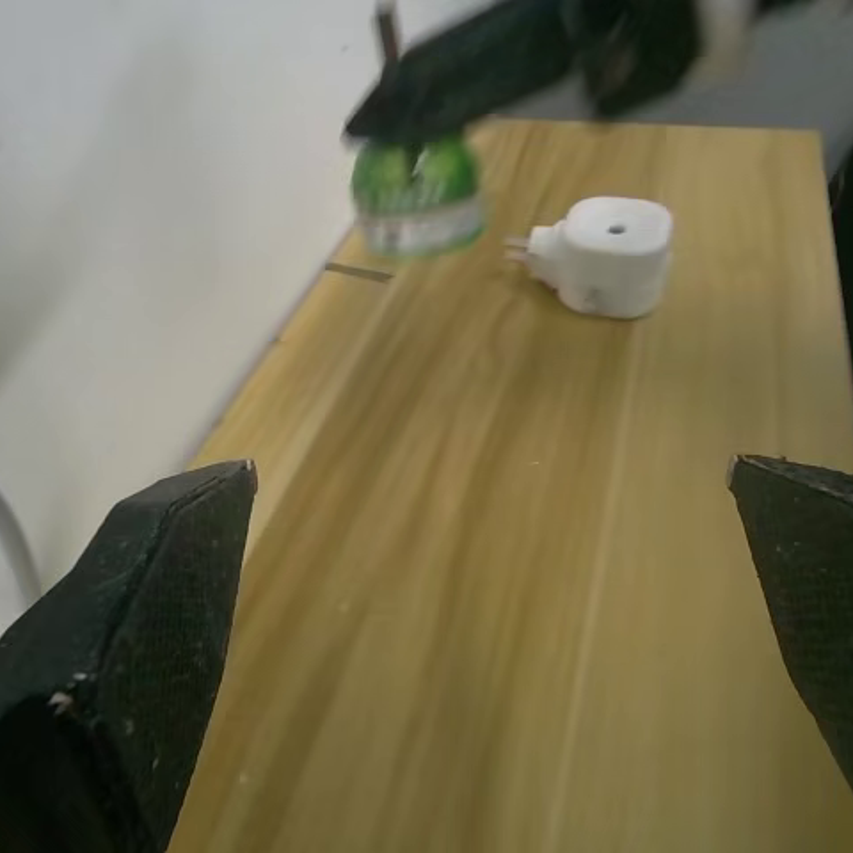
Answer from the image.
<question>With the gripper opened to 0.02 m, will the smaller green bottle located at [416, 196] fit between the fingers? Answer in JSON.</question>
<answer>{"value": false}</answer>
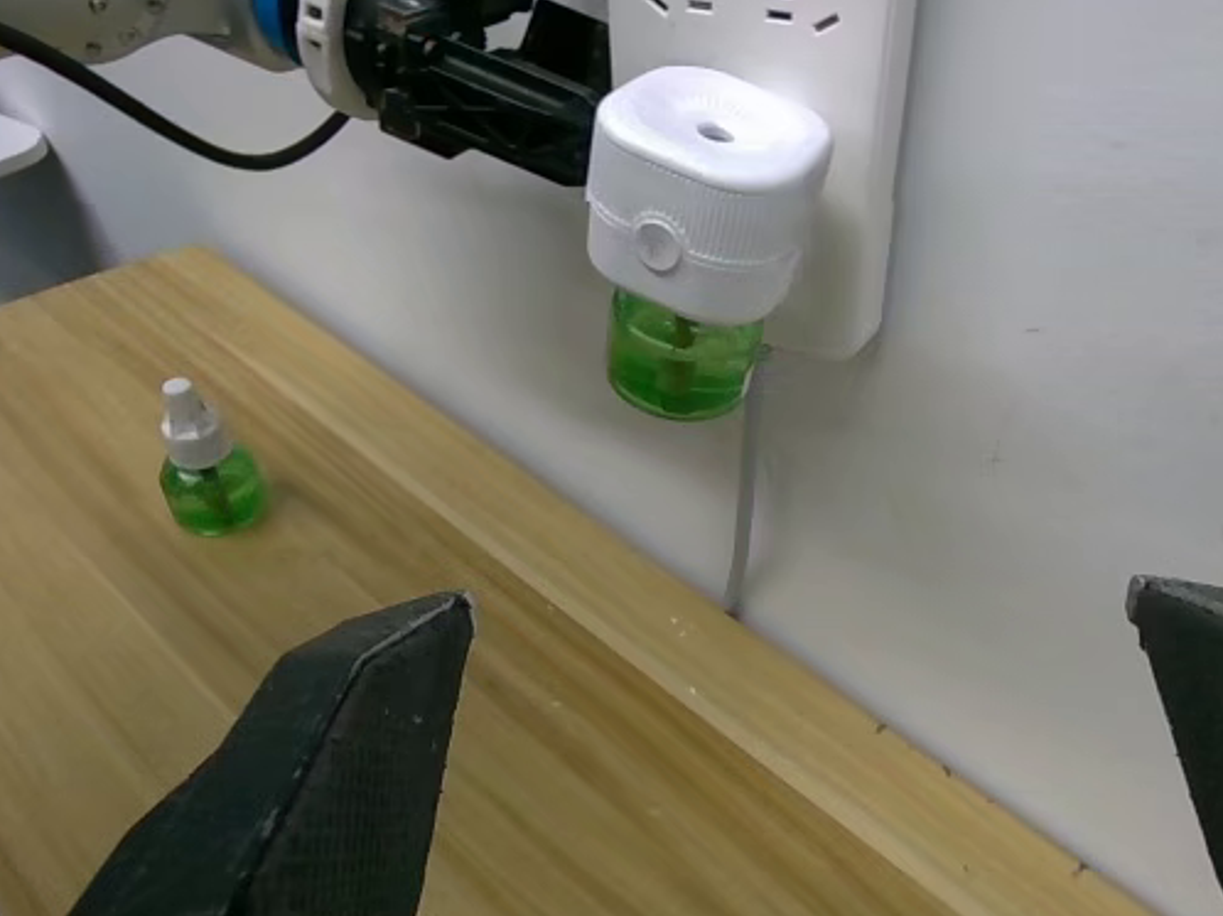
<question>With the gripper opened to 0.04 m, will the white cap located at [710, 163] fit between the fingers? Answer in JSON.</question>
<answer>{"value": false}</answer>
